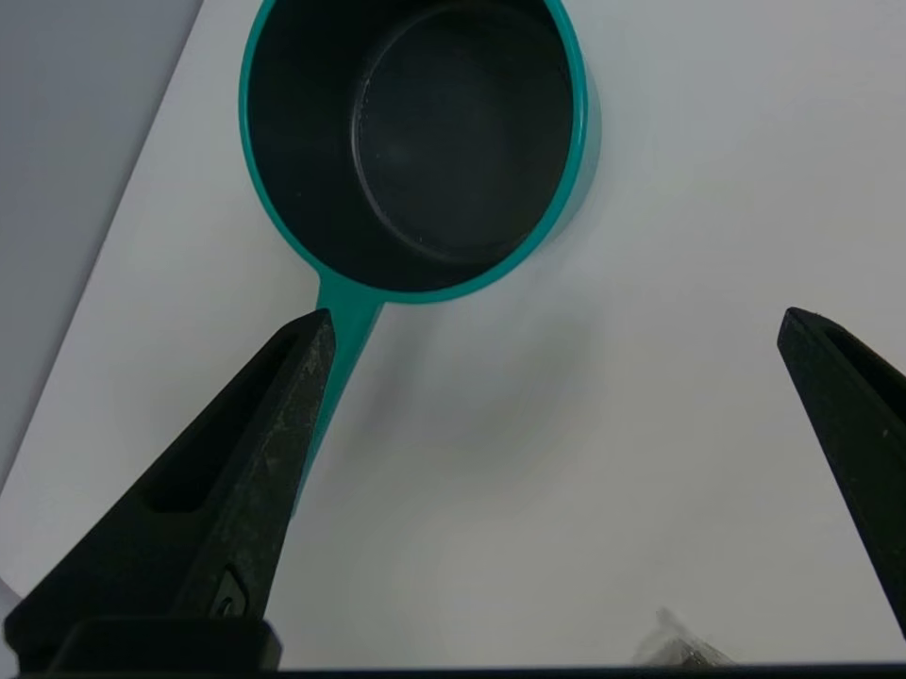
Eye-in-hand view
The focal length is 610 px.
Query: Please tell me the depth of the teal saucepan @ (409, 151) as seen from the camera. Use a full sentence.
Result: Measured from the camera, the teal saucepan @ (409, 151) is 25.2 cm away.
